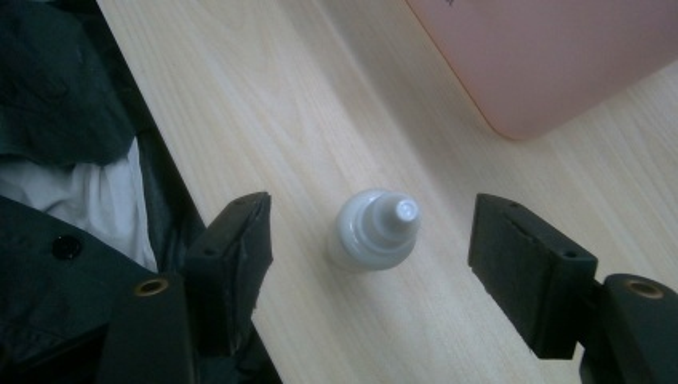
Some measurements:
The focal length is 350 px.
* **the spot at 234,156 depth from viewpoint:** 18.0 centimeters
* **the spot at 138,253 or the spot at 269,316 farther away:** the spot at 138,253
* **camera-to-spot at 339,333 distance:** 16.6 centimeters
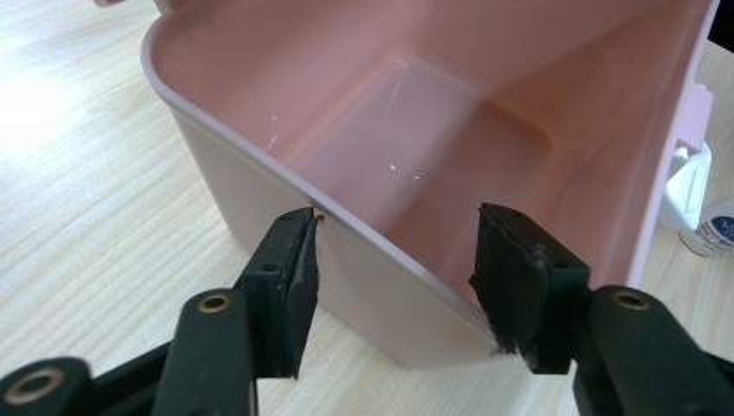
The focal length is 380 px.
* **the spot at 508,162 depth from viewpoint:** 26.9 centimeters
* **the spot at 198,139 or the spot at 283,104 farther away:** the spot at 283,104
* **camera-to-spot at 108,198 distance:** 22.1 centimeters
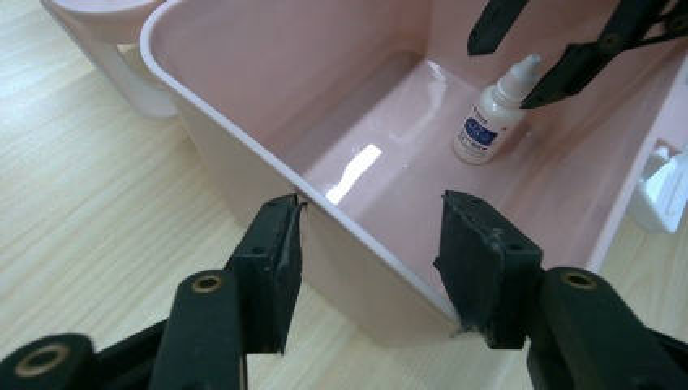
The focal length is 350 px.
* **the spot at 476,301 depth from viewpoint:** 7.7 centimeters
* **the spot at 539,333 or the spot at 30,168 farther away:** the spot at 30,168
* **camera-to-spot at 145,268 distance:** 20.5 centimeters
